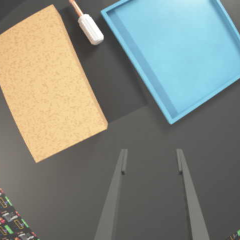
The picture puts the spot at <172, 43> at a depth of 373 mm.
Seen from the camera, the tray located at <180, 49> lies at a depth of 375 mm.
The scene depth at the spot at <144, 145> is 401 mm.
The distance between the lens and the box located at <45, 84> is 320 mm.
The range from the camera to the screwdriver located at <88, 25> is 344 mm.
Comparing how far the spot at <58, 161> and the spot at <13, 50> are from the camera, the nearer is the spot at <13, 50>.
